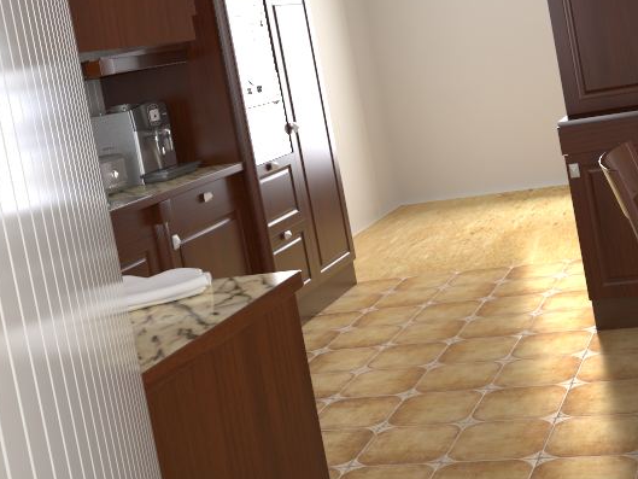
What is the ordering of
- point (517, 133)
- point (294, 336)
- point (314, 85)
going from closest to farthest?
point (294, 336), point (314, 85), point (517, 133)

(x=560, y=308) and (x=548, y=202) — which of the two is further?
(x=548, y=202)

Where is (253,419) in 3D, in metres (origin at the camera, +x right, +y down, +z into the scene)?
(-0.10, 0.29, 1.79)

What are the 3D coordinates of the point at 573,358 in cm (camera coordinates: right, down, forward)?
(88, 41, 372)

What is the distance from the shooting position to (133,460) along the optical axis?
1005 millimetres

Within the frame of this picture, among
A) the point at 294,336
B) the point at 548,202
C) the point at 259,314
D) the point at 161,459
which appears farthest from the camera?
the point at 548,202

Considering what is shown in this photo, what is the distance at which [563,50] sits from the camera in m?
3.88

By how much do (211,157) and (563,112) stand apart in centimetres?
355

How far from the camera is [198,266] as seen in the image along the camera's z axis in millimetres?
4103

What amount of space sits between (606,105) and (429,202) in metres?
3.88

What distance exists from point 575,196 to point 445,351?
2.56 ft

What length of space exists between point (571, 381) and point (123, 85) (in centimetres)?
227

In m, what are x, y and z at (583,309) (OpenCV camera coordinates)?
(1.06, 0.28, 4.28)

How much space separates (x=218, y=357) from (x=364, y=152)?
225 inches

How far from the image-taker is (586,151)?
12.4 ft

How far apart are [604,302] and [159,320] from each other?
2503 mm

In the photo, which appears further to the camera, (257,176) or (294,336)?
(257,176)

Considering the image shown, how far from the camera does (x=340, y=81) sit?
7.08m

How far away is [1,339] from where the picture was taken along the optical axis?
1.43 feet

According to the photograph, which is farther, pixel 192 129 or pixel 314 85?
pixel 314 85

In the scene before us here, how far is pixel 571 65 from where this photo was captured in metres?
3.88

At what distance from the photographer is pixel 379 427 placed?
3474 mm

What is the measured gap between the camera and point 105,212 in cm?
129
